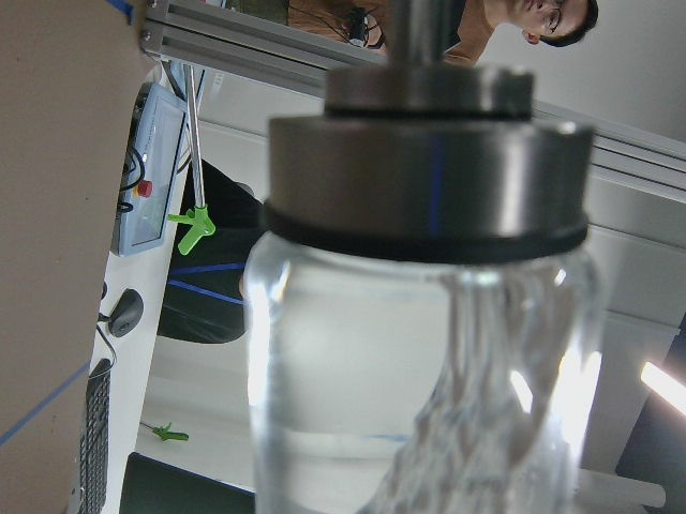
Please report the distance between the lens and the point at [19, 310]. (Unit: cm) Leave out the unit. 41.9
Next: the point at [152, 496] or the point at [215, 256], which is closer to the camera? point at [152, 496]
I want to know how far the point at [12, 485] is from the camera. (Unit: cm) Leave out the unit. 48.3
